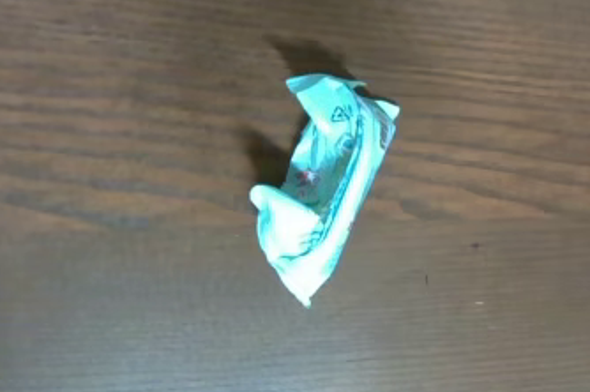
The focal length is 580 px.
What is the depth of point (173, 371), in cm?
31.0
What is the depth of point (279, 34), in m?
0.329
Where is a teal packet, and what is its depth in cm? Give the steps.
Pixel: (306, 209)
Endpoints: (273, 265), (351, 81)
Size in pixels = sqrt((351 - 273)^2 + (265 - 81)^2) = 200 px
Actual size: about 10.2 cm
Depth = focal length * actual size / size in pixels = 580 * 10.2 / 200 = 29.6 cm
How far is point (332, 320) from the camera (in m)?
0.335
